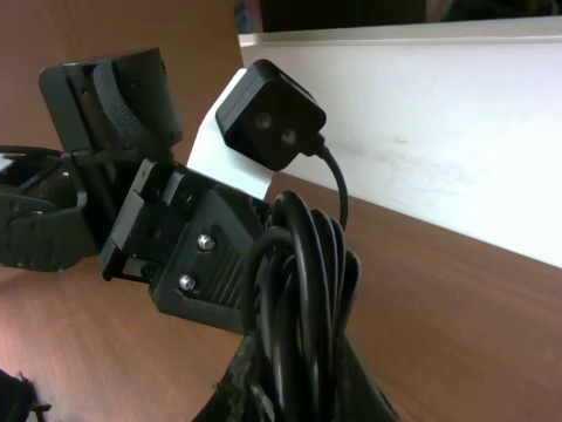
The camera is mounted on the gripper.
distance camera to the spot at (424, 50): 26 inches
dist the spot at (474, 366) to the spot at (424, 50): 21 inches
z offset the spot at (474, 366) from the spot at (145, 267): 12 inches
